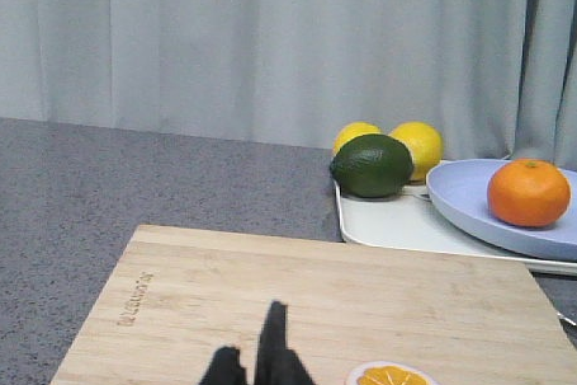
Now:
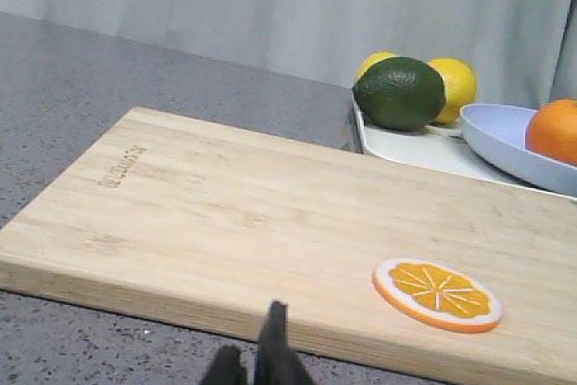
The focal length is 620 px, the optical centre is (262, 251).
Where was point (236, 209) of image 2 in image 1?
[231, 329]
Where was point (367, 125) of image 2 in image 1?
[345, 197]
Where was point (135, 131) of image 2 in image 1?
[142, 255]
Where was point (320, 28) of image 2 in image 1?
[298, 101]
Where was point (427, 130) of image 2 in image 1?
[402, 191]
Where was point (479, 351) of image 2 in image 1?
out of view
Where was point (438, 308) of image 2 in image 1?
out of view
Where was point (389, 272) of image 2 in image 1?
[358, 381]
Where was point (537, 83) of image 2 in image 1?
[502, 126]
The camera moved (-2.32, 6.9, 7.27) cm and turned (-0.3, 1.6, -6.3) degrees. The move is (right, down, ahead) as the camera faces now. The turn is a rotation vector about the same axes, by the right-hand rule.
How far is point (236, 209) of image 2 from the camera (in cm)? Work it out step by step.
Same point in image 1: (231, 329)
Lens distortion: small
Corrected for the turn = (231, 329) rotated by (0.3, -1.6, 6.3) degrees = (205, 321)
Disparity in y = 321 − 209 = 112 px
Pixels from centre = 321 − 251 = 70 px
Depth = (focal length × move down − pixels from centre × move ahead) / disparity = (620 × 6.9 − 70 × 7.27) / 112 = (4278 − 508.9) / 112 = 3769.1 / 112 = 33.7 cm
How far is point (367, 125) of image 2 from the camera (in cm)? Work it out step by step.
Same point in image 1: (345, 197)
Lens distortion: small
Corrected for the turn = (345, 197) rotated by (0.3, -1.6, 6.3) degrees = (333, 202)
Disparity in y = 202 − 125 = 77 px
Pixels from centre = 202 − 251 = -49 px
Depth = (focal length × move down − pixels from centre × move ahead) / disparity = (620 × 6.9 − (-49) × 7.27) / 77 = (4278 − (-356.23)) / 77 = 4634.23 / 77 = 60.2 cm
